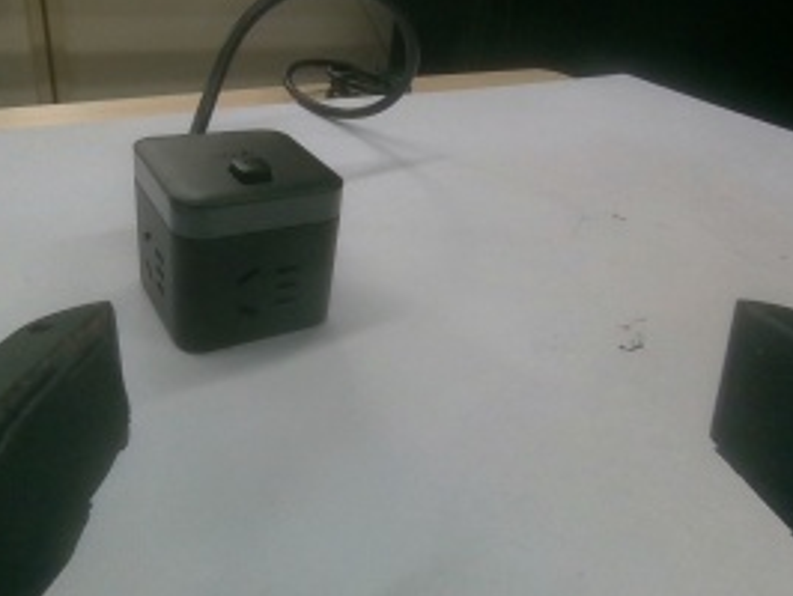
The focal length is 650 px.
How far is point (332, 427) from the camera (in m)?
0.201
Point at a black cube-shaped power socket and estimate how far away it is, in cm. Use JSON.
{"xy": [237, 195], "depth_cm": 20.2}
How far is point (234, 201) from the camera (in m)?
0.200
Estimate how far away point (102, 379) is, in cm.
8.2
